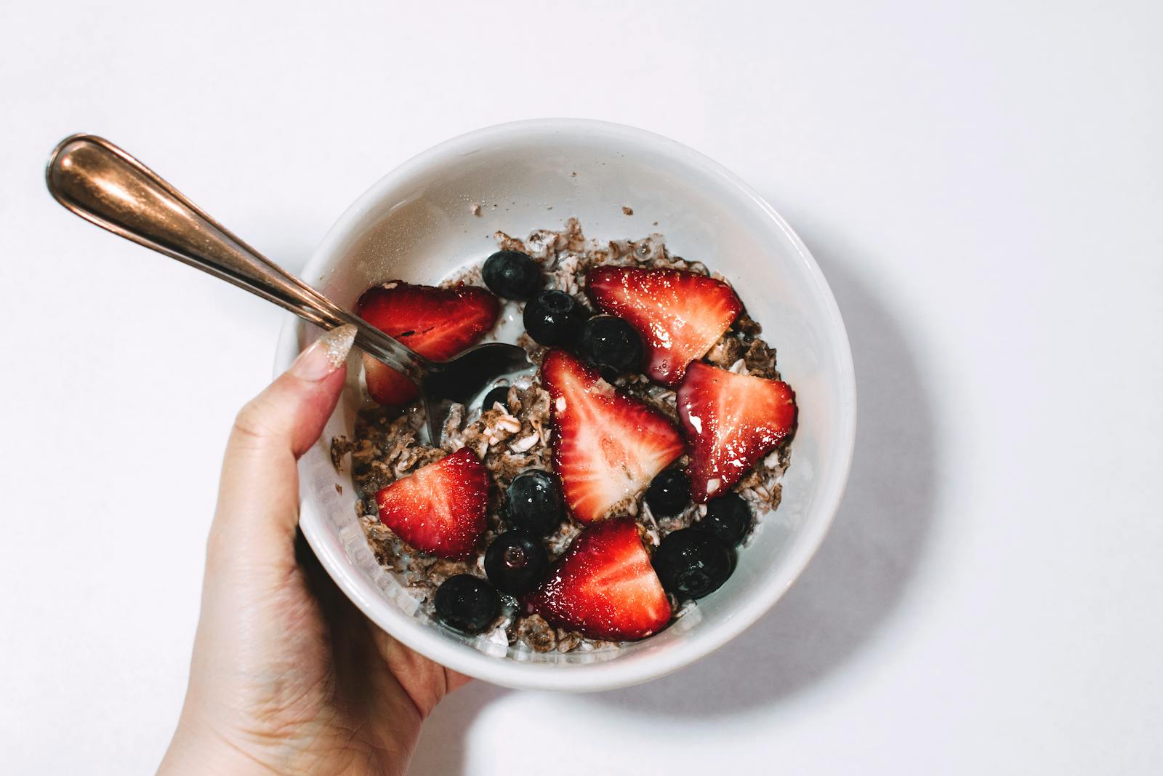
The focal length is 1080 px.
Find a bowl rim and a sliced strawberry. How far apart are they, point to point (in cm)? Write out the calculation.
Bowl rim: at (600, 668), depth ≈ 25.6 cm
Sliced strawberry: at (602, 438), depth ≈ 29.4 cm
Gap in the image plane ≈ 5.3 cm
Depth gap = 29.4 - 25.6 = 3.8 cm
Total distance = √(gap in the image plane² + depth gap²) = √(5.3² + 3.8²) = 6.5 cm
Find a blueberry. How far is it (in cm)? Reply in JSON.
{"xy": [692, 564], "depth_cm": 27.7}
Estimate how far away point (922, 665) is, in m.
0.33
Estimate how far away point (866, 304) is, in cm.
34.3
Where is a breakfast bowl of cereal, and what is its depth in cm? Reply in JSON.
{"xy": [598, 418], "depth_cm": 29.4}
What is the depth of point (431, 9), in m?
0.36
